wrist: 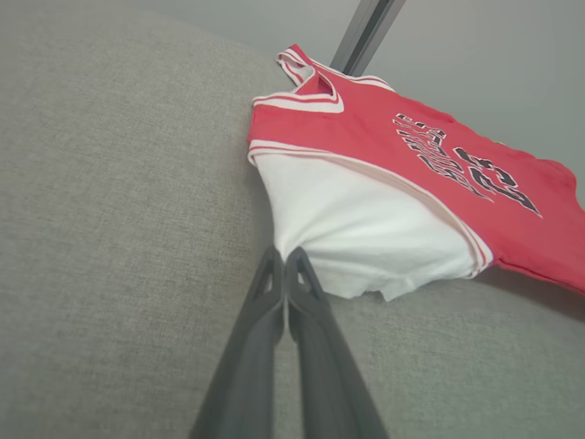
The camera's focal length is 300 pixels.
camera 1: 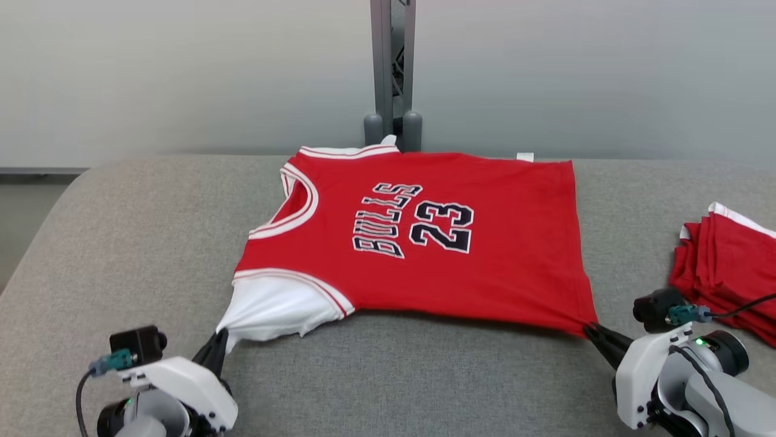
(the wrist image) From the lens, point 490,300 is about 21 centimeters away.
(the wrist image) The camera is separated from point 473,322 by 19 centimeters.
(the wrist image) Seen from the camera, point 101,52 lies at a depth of 22 centimeters.
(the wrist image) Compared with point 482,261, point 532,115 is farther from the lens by 49 centimeters.
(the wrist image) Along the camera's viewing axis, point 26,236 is 12 centimeters out.
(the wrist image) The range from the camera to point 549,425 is 17 centimeters.
